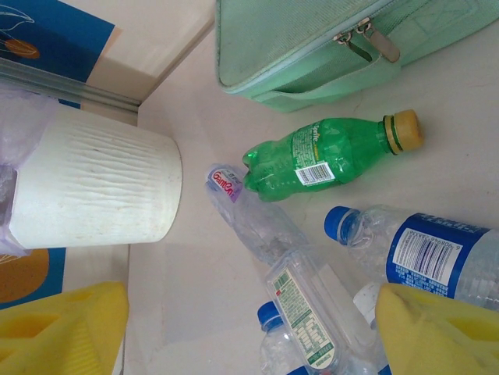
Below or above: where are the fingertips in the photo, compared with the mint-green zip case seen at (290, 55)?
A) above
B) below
B) below

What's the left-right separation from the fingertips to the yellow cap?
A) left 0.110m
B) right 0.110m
B) right 0.110m

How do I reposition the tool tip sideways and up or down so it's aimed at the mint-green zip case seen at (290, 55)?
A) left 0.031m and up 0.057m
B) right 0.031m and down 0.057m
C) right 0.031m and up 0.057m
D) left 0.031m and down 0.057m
C) right 0.031m and up 0.057m

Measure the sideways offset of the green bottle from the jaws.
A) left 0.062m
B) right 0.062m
B) right 0.062m

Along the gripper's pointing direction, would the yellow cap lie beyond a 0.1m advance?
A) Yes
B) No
A) Yes

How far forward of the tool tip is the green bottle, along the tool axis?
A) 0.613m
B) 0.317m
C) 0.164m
C) 0.164m

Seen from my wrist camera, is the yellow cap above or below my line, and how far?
Up 0.010m.

